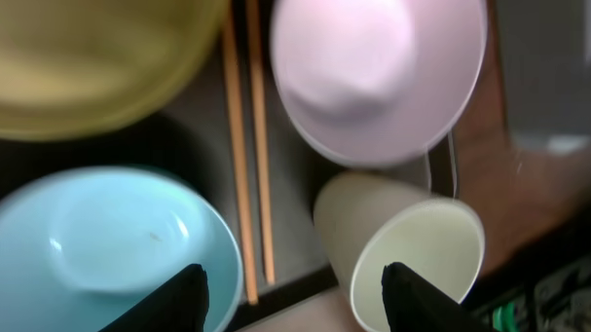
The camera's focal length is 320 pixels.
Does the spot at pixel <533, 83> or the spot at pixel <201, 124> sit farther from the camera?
spot at pixel <533, 83>
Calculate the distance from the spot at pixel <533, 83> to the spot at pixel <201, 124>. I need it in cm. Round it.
23
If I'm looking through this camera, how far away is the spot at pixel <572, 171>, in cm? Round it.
30
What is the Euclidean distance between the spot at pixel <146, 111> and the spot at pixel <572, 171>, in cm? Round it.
37
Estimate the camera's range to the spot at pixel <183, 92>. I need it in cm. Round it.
18
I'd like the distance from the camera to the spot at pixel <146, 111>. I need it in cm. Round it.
17
